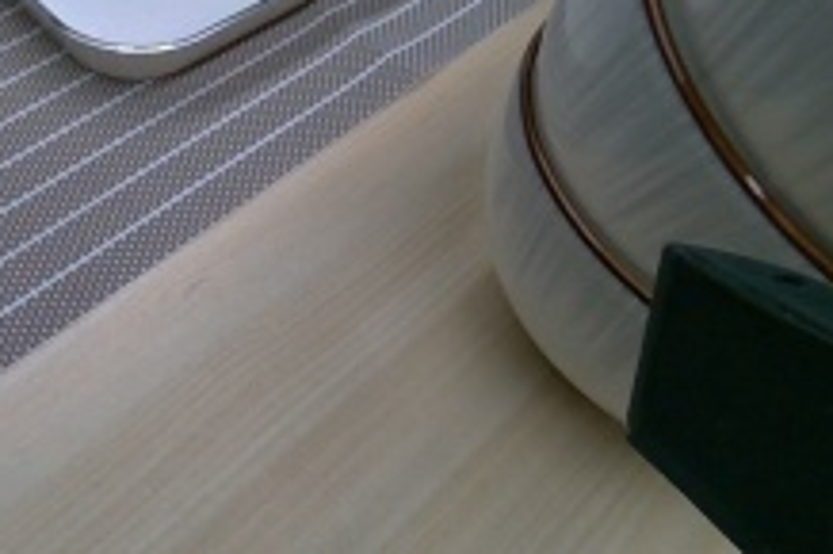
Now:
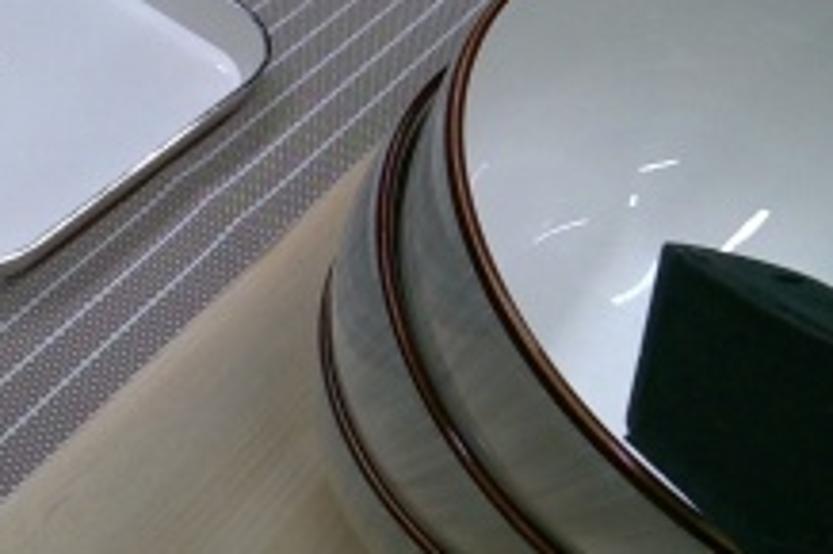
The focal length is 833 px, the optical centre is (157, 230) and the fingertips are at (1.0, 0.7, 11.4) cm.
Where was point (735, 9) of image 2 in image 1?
out of view
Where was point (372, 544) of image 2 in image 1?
[540, 323]
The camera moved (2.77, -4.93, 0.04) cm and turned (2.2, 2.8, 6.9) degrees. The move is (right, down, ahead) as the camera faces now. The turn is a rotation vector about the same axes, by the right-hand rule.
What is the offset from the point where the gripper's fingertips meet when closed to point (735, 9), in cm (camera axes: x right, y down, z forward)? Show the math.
Same point in image 1: out of view, so can't triangulate
Depth by eye ~ 14.8 cm
Right of the camera = (x - centre x) * depth / focal length = (735 - 157) * 14.8 / 833 = 10.3 cm
Down from the camera = (y - centre y) * depth / focal length = (9 - 230) * 14.8 / 833 = -3.9 cm
From the fingertips = (right, down, depth) - fingertips = (10.3, -3.9, 14.8) - (1.0, 0.7, 11.4) = (9.3, -4.6, 3.4) cm
Between the fingers? no
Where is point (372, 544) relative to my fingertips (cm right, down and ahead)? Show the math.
Same point in image 1: (540, 323)
Lens distortion: small
With the camera's turn undone = (540, 323) rotated by (-2.2, -2.8, -6.9) degrees = (503, 310)
Shift in y = 310 - 544 = -234 px
Pixels from centre = 310 - 230 = 80 px
Depth = (focal length * move down - pixels from centre * move ahead) / shift = (833 * (-4.93) - 80 * 0.04) / (-234) = (-4106.69 - 3.2) / (-234) = -4109.89 / (-234) = 17.6 cm
Right of the camera = (x - centre x) * depth / focal length = (372 - 157) * 17.6 / 833 = 4.5 cm
Down from the camera = (y - centre y) * depth / focal length = (544 - 230) * 17.6 / 833 = 6.6 cm
From the fingertips = (right, down, depth) - fingertips = (4.5, 6.6, 17.6) - (1.0, 0.7, 11.4) = (3.5, 5.9, 6.2) cm
Between the fingers? no
